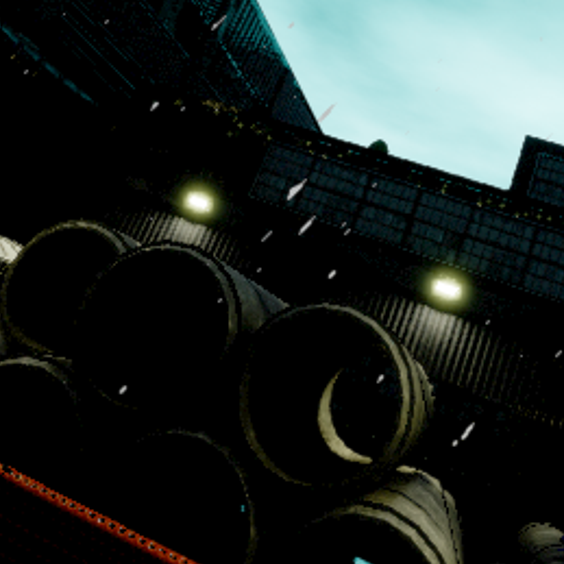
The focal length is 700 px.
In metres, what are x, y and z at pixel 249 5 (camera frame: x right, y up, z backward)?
(-1.29, 11.30, -27.07)

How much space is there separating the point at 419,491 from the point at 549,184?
10689 millimetres

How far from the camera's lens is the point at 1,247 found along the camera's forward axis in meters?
13.5

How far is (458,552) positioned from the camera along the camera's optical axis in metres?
9.38

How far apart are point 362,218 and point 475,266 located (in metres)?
2.74

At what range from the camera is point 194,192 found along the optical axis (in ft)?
55.1

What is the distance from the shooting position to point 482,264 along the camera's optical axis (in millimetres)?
14977

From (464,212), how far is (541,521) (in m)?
6.12

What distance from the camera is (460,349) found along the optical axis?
48.2 ft

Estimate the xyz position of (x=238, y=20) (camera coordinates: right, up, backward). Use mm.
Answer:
(-1697, 10505, -26777)

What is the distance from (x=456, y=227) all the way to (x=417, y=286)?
1.58m

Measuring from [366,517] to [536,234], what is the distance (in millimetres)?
9134

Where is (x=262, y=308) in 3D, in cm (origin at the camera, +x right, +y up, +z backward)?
(-19, -25, -956)

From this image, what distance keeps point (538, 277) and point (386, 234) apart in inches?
135

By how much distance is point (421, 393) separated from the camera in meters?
9.06

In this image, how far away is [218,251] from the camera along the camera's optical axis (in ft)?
53.8

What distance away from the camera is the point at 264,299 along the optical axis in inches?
391

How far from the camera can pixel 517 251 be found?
48.6 ft
